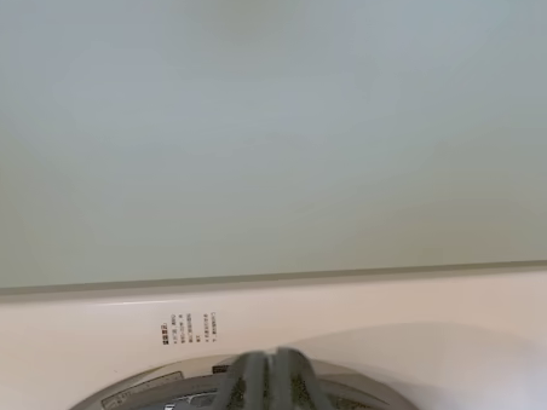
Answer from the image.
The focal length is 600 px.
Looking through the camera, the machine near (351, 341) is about 504 mm away.
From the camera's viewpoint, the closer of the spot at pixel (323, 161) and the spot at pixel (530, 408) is the spot at pixel (323, 161).
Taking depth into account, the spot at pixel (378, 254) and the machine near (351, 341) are 85 mm apart.
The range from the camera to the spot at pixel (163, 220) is 444 mm.
